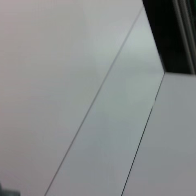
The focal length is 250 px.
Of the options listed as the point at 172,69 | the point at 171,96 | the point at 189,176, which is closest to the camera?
the point at 189,176

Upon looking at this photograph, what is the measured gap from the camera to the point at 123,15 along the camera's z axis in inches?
35.09

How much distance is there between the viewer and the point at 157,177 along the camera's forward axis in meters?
0.923

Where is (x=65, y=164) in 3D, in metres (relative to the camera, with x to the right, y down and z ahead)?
(-0.085, 0.174, 0.656)

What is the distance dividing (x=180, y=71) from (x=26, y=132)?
2.896 meters

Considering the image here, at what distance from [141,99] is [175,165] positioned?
0.962ft

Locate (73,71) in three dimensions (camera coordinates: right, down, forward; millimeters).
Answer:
(-64, -72, 670)

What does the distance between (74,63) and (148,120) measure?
21.84 inches

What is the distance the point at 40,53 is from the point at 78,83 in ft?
0.511

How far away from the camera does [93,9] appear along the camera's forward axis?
728 millimetres

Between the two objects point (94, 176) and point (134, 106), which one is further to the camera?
point (134, 106)

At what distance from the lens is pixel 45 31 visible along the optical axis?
58.0 centimetres

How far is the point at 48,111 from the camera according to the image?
0.599 metres

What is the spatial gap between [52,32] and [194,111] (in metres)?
0.741

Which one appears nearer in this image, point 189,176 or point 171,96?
point 189,176

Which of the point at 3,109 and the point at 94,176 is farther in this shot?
the point at 94,176

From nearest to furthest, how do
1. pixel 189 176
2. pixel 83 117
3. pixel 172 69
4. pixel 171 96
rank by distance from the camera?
1. pixel 83 117
2. pixel 189 176
3. pixel 171 96
4. pixel 172 69

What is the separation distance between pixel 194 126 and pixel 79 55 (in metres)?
0.610

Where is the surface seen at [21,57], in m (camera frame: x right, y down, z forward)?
(-0.159, -0.085, 0.526)

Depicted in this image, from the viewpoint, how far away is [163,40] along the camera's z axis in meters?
2.933

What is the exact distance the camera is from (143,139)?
1042 millimetres

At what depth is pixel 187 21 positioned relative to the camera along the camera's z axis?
8.512ft

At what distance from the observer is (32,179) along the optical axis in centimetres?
56.7
